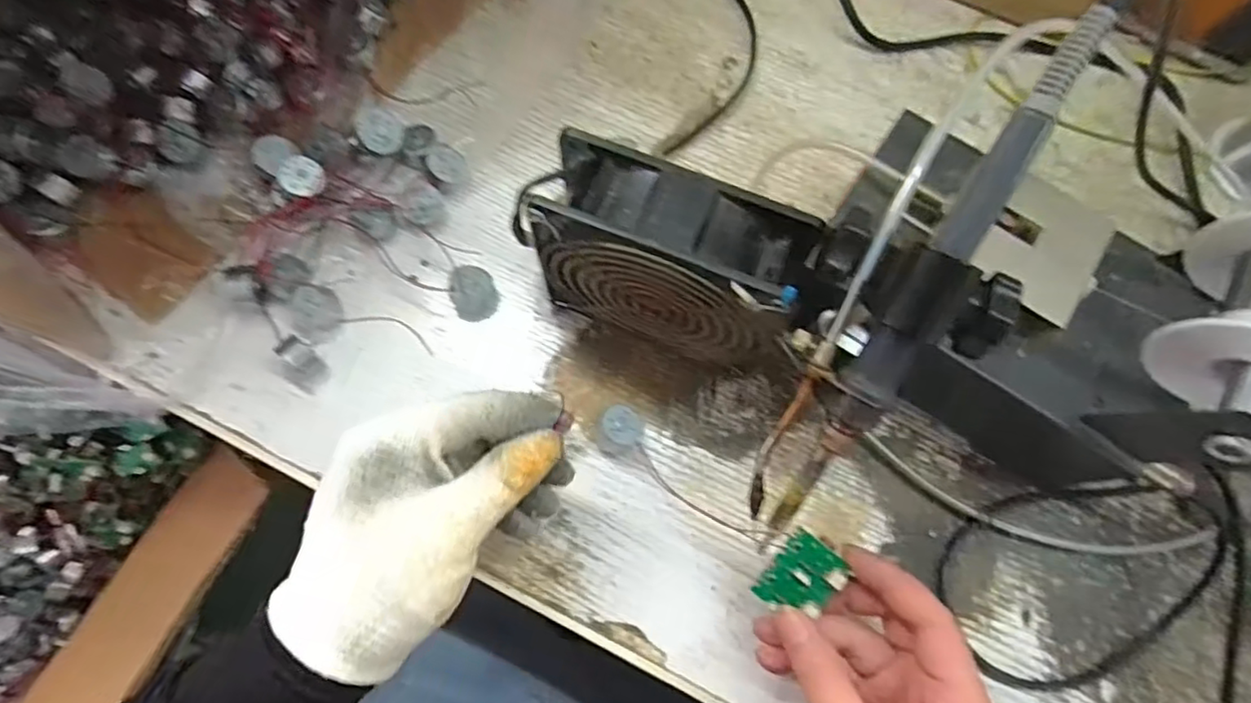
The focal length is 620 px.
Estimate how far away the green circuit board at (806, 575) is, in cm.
29.2
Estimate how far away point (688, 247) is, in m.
0.28
